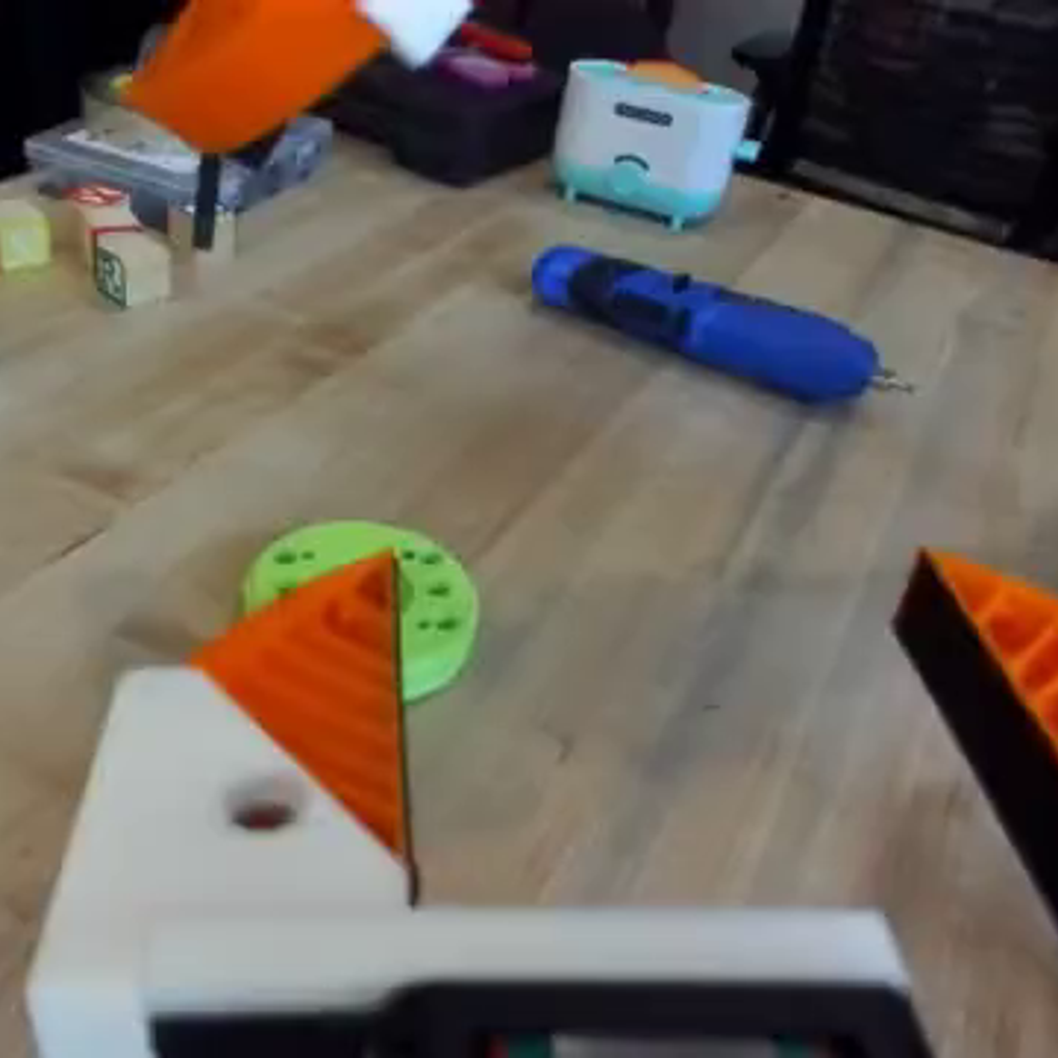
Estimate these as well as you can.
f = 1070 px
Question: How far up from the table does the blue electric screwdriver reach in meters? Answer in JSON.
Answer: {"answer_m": 0.038}

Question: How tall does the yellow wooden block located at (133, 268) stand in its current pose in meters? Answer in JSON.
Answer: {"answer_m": 0.033}

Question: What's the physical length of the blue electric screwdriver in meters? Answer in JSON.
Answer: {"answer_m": 0.227}

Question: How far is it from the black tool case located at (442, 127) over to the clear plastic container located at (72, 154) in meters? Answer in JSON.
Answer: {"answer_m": 0.271}

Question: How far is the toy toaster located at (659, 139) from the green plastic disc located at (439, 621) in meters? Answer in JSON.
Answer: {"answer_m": 0.523}

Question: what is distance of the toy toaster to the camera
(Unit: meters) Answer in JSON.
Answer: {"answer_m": 0.771}

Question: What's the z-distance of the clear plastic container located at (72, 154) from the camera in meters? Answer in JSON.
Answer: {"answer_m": 0.695}

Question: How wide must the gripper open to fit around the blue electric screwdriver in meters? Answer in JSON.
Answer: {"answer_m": 0.044}

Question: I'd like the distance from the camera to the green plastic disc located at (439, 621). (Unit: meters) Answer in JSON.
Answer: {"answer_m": 0.393}

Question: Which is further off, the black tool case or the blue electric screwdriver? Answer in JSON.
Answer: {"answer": "black tool case"}

